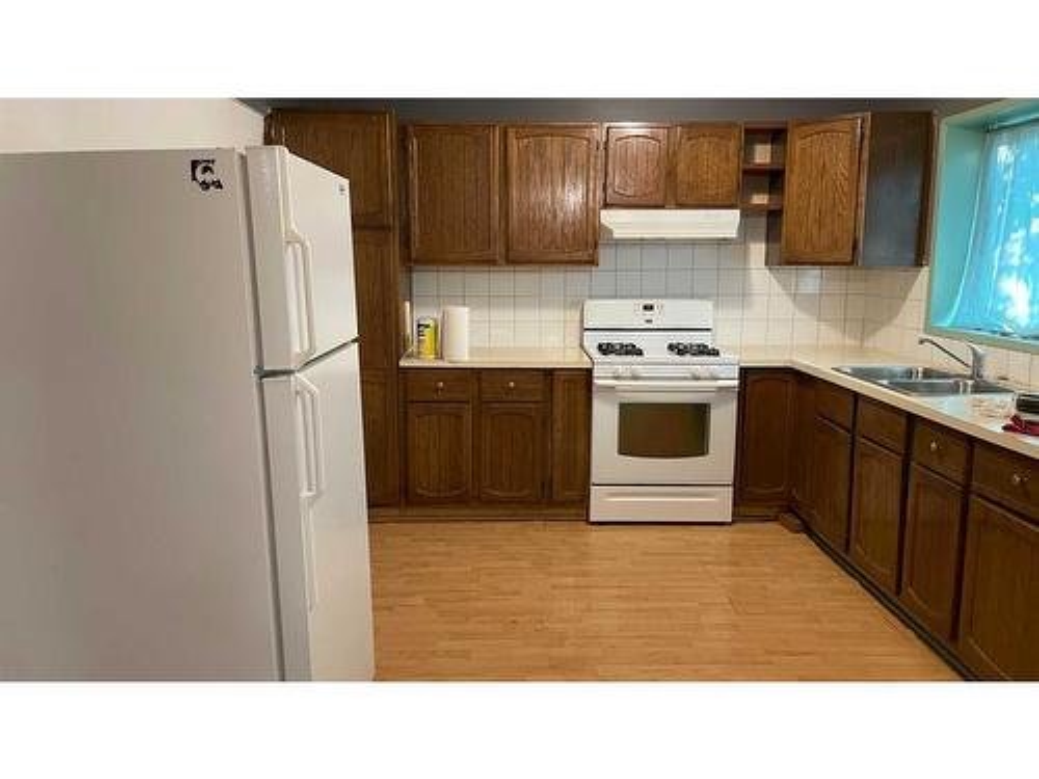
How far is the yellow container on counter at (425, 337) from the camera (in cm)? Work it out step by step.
Edges: (427, 315), (427, 359)
Physical size ~ 23.8 cm
Size in the image = 359 - 315 = 44 px
Focal length ~ 730 px
Distance = focal length * physical size / size in the image = 730 * 23.8 / 44 = 394.9 cm
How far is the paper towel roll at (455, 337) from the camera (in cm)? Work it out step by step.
Edges: (455, 305), (455, 362)
Physical size ~ 30.0 cm
Size in the image = 362 - 305 = 57 px
Distance = focal length * physical size / size in the image = 730 * 30.0 / 57 = 384.2 cm
